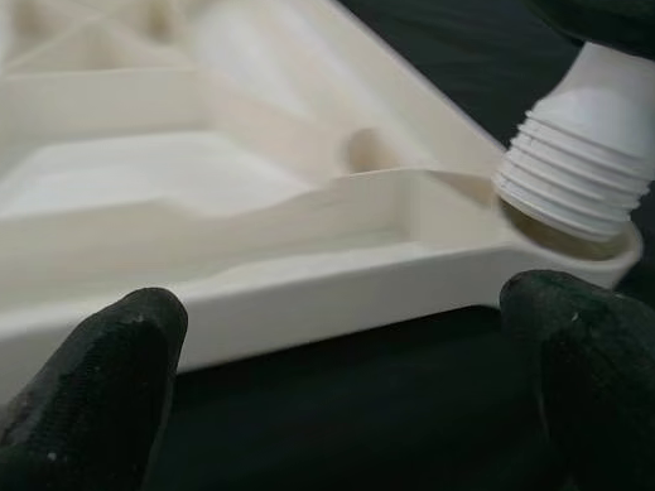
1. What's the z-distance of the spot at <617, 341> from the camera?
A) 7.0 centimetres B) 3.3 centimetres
A) 7.0 centimetres
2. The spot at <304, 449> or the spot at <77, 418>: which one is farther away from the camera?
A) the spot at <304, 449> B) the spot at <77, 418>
A) the spot at <304, 449>
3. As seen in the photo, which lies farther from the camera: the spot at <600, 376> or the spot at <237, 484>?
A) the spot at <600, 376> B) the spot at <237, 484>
B) the spot at <237, 484>
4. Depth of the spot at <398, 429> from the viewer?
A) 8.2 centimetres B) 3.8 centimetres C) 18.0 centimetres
C) 18.0 centimetres
